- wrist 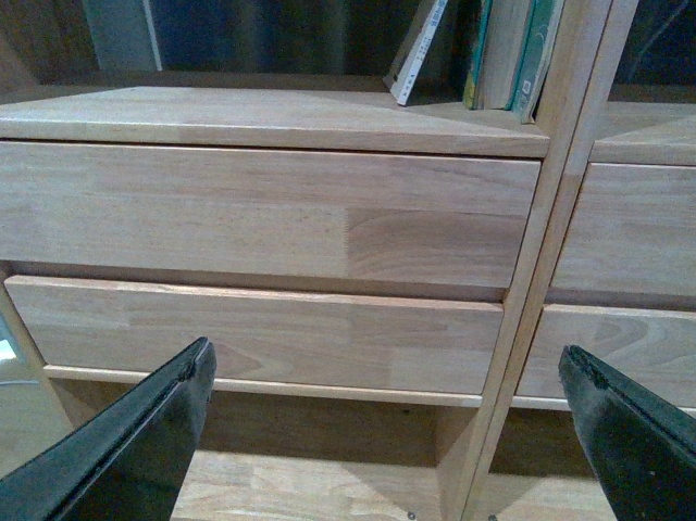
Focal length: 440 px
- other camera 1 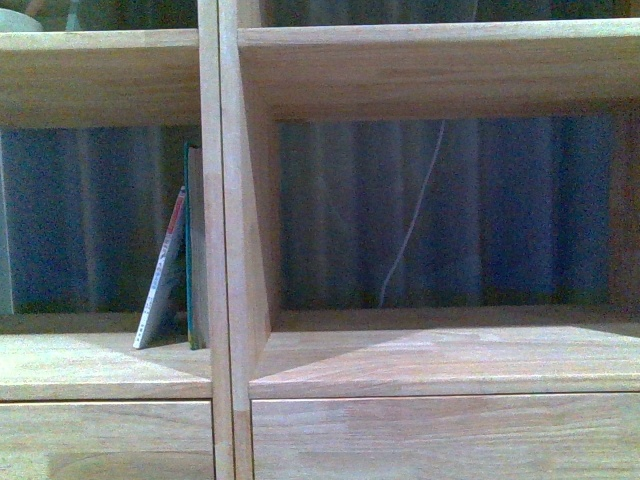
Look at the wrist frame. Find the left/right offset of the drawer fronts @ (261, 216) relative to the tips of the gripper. Left: 9.0cm
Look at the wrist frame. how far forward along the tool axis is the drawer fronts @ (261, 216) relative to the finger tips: 30.4cm
